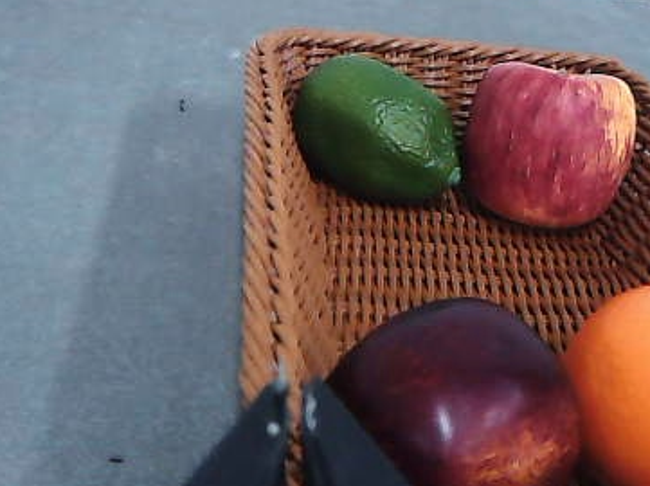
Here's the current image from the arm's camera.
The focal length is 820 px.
Not the pixel distance, the real one: how far is the basket near (337,263) from the apple near (550,139)?
=> Roughly 10.0 centimeters in a straight line.
In the real world, how wide is the apple near (550,139)?
=> Something like 6.8 centimeters.
What's the camera's distance to the basket near (337,263)?
=> Looks like 33.5 centimeters.
